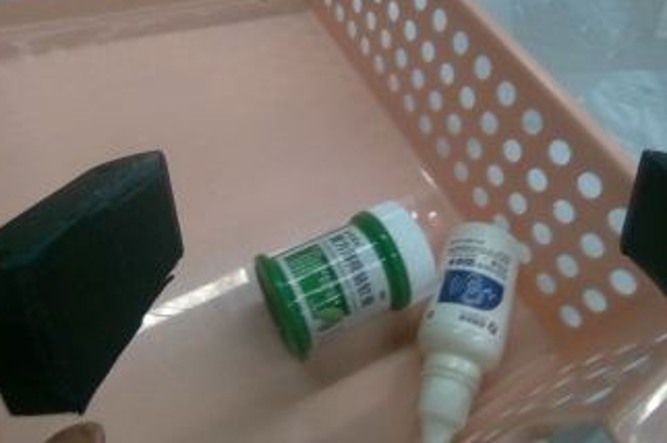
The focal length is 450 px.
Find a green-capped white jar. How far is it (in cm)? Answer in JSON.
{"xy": [346, 276], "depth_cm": 14.7}
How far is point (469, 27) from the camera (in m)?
0.171
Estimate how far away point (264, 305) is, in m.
0.173
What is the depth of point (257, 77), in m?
0.239
